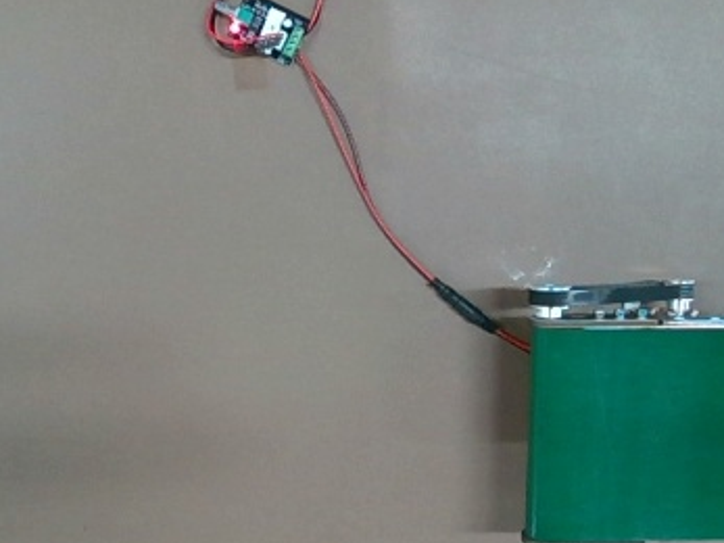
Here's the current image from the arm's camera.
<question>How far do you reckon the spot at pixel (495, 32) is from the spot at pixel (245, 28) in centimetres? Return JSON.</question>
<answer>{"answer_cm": 17.7}</answer>
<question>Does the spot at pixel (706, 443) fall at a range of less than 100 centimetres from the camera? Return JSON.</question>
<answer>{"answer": true}</answer>
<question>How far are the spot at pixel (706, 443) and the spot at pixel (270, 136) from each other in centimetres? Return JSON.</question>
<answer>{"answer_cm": 36.6}</answer>
